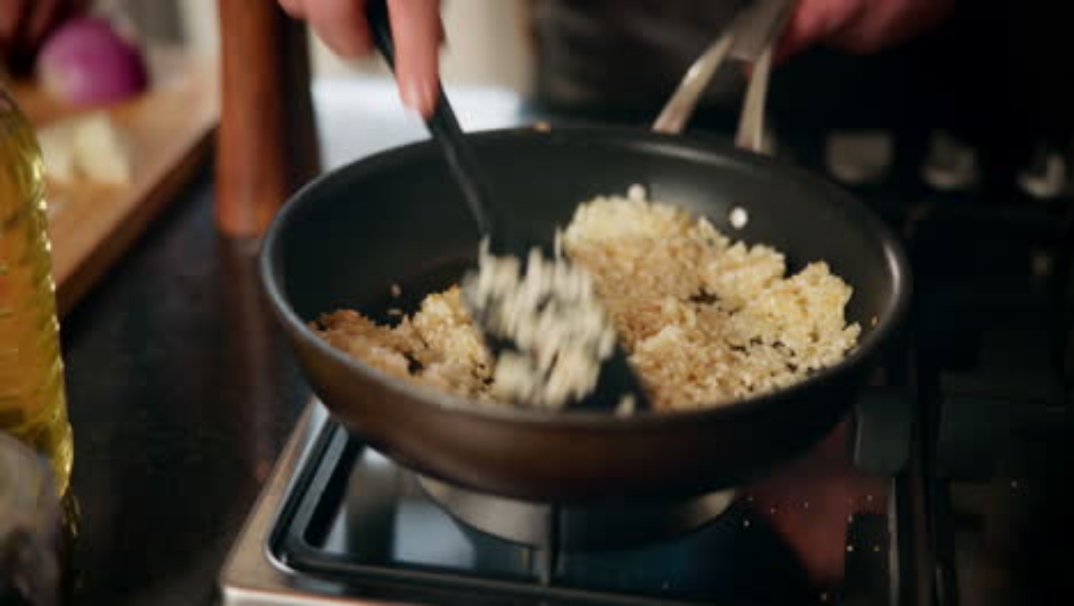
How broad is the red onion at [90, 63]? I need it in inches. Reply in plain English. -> The estimated width of the red onion at [90, 63] is 2.7 in.
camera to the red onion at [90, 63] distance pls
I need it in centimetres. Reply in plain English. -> In camera coordinates, the red onion at [90, 63] has a depth of 107.8 cm.
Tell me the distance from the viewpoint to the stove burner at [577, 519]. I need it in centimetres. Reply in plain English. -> In camera coordinates, the stove burner at [577, 519] has a depth of 73.8 cm.
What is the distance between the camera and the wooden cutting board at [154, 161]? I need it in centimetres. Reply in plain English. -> The wooden cutting board at [154, 161] appears at a camera distance of 101.1 cm.
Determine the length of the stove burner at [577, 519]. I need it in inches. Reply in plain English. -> At its longest, the stove burner at [577, 519] measures roughly 4.8 in.
